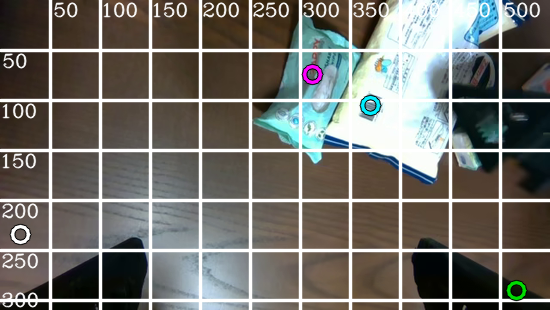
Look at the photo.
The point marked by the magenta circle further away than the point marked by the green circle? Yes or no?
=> Yes.
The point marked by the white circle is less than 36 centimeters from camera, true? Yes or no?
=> Yes.
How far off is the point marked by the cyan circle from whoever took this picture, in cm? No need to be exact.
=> 27
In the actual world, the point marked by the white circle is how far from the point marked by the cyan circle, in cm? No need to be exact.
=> 33
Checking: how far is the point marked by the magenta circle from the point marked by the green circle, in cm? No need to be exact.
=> 21
